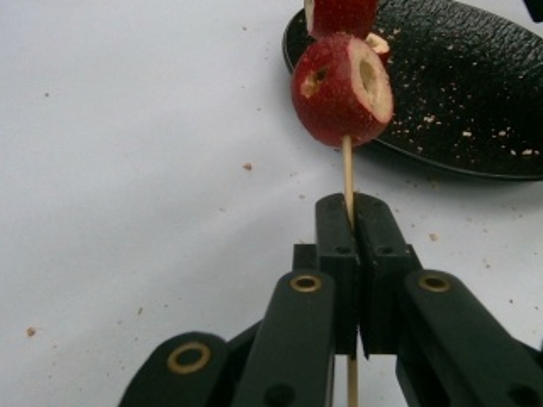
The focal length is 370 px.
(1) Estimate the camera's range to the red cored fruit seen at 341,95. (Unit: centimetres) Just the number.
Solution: 8.6
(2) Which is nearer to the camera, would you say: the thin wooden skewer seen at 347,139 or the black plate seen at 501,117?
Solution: thin wooden skewer
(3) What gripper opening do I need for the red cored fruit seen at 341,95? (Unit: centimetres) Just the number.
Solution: 2.4
